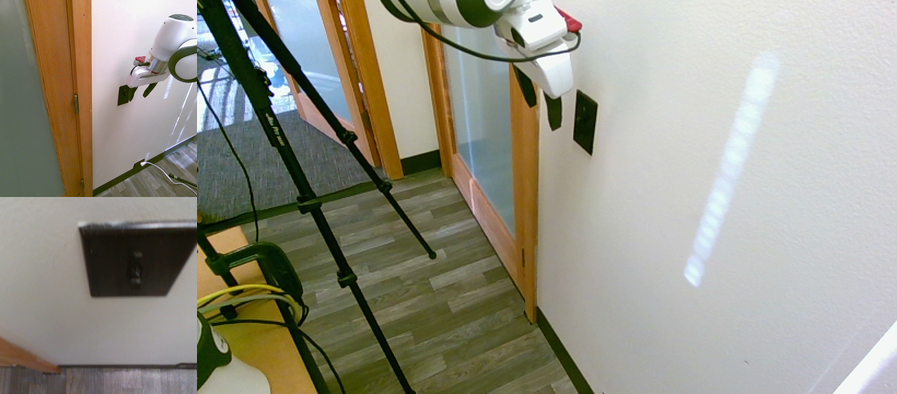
How far from the camera would you say pixel (189, 241) is?
154 millimeters
How distant is pixel (102, 245) from pixel (180, 255)?
45 millimeters
Which of pixel (176, 269) and pixel (102, 245) is the camera farther from?
pixel (176, 269)
Depth estimate for pixel (177, 247), please.
159 millimeters
Tell me the distance from the viewpoint to pixel (55, 197).
127 millimeters
which is nearer, pixel (137, 205) or pixel (180, 255)
pixel (137, 205)
